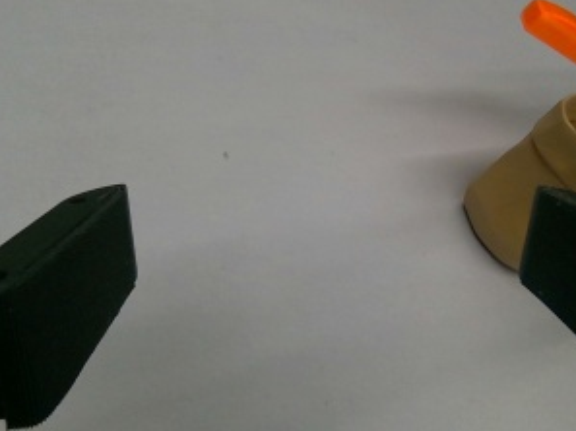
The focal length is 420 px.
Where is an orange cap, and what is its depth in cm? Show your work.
Position in the image: (553, 24)
Edge pixels: (549, 43), (570, 13)
Apparent size = √((570 - 549)² + (43 - 13)²) = 37 px
Real size ≈ 2.0 cm
Depth = focal length × real size / apparent size = 420 × 2.0 / 37 = 22.7 cm
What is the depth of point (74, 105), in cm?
22.8
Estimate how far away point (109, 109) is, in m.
0.233
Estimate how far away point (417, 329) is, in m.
0.199
